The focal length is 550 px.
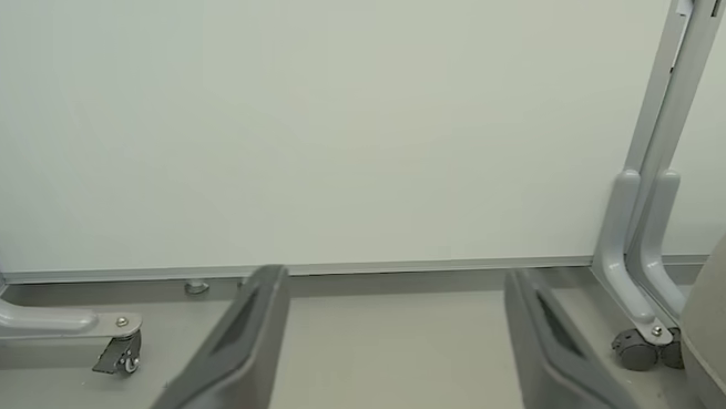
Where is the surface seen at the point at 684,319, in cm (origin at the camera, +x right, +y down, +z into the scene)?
(41.5, 14.7, 67.0)

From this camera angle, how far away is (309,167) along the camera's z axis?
0.778 metres

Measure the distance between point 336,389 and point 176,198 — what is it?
0.349 metres

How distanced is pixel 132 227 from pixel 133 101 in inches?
7.39

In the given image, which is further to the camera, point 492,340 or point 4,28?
point 492,340

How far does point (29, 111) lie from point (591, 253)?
85.0cm

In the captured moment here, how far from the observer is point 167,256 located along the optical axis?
0.822 m

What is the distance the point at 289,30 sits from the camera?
69.1 centimetres

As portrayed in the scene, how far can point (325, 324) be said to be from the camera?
2.773 feet

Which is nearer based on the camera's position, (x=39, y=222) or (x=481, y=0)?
(x=481, y=0)

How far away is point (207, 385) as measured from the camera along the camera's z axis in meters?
0.076

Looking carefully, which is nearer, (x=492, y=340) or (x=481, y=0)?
(x=481, y=0)

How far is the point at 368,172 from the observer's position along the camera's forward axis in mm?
789

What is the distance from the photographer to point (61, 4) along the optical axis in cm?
65.3

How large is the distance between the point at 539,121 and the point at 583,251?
254 millimetres

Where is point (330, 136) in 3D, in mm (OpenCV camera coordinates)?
(-41, -92, 758)

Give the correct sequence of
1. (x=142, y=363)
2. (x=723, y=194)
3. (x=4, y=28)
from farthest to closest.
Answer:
1. (x=723, y=194)
2. (x=142, y=363)
3. (x=4, y=28)

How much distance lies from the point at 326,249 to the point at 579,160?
0.404 m

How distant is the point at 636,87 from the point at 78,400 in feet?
2.868

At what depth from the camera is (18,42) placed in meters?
0.666

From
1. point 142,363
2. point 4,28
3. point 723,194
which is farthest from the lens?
point 723,194

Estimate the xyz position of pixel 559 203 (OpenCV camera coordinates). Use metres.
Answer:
(0.309, -0.002, 0.842)

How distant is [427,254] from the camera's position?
0.863m
